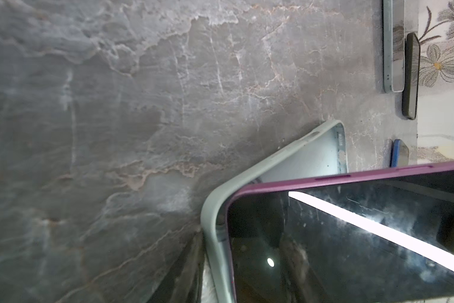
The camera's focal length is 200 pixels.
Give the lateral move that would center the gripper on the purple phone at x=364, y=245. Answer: right: 6.4 centimeters
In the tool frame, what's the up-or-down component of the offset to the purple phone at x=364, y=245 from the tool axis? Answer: down: 0.7 centimeters
